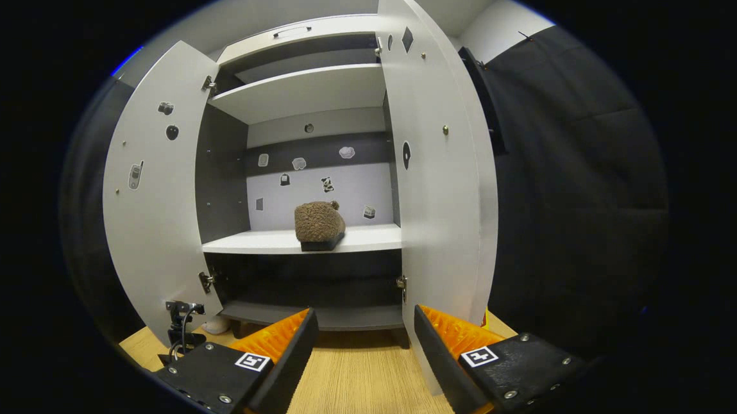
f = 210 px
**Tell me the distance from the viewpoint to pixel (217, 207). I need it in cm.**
45.3 cm, roughly.

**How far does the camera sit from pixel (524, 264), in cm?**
Pixel (524, 264) sits about 69.2 cm away.

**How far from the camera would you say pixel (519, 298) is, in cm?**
Maybe 67.2 cm.

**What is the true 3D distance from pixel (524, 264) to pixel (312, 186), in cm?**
approx 97.1 cm

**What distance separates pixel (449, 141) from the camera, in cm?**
Maybe 13.2 cm.

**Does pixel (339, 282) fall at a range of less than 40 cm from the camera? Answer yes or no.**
no

